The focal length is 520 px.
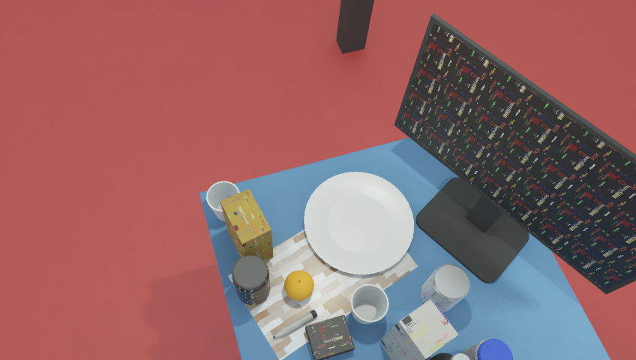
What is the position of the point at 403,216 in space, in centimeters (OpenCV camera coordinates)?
(19.4, 8.2, 118.0)

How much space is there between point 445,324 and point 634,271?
1.101 ft

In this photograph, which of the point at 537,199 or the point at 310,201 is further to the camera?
the point at 310,201

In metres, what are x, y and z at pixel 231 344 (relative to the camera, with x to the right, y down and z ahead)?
(-0.293, 0.556, 1.765)

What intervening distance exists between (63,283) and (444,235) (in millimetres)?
1366

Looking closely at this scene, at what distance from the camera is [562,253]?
3.284ft

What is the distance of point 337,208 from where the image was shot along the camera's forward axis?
118.9 centimetres

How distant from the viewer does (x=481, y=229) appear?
1.170 metres

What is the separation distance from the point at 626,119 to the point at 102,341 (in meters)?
2.282

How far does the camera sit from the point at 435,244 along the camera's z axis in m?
1.167

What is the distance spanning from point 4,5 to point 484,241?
2360 mm

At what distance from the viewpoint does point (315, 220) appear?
3.824 feet

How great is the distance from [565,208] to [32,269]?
1733 mm

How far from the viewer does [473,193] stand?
1220 millimetres

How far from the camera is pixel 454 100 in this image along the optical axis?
0.936m

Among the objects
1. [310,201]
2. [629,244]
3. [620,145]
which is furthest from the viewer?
[310,201]

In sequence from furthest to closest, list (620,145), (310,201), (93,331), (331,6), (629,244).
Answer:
(331,6) → (93,331) → (310,201) → (629,244) → (620,145)

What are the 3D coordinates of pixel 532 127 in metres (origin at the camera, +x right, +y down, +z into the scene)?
(0.346, -0.085, 0.843)

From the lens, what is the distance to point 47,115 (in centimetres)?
212.9

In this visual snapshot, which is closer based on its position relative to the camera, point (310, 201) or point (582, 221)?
point (582, 221)

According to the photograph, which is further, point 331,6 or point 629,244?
point 331,6

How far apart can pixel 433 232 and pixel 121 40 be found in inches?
69.91

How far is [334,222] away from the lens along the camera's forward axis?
1.174m
